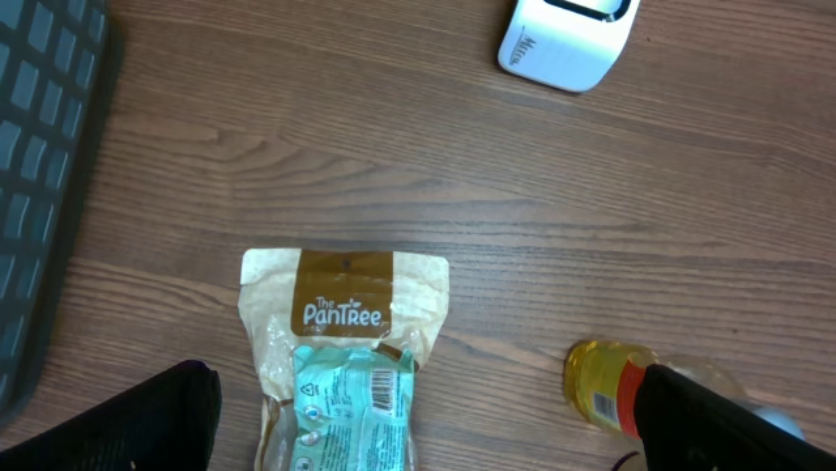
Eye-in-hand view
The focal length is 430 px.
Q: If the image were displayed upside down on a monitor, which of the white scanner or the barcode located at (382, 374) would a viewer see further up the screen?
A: The barcode.
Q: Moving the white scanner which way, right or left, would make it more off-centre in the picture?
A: Right.
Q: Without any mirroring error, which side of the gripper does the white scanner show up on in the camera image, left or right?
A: Right.
